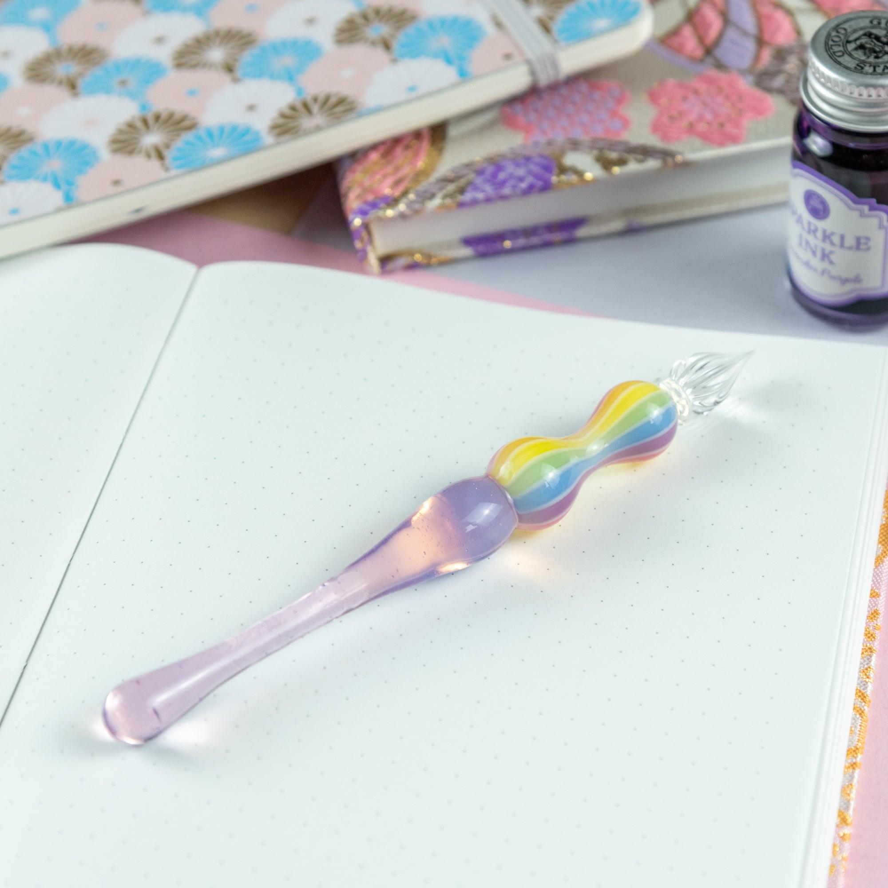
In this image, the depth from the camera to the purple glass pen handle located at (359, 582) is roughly 33 centimetres.
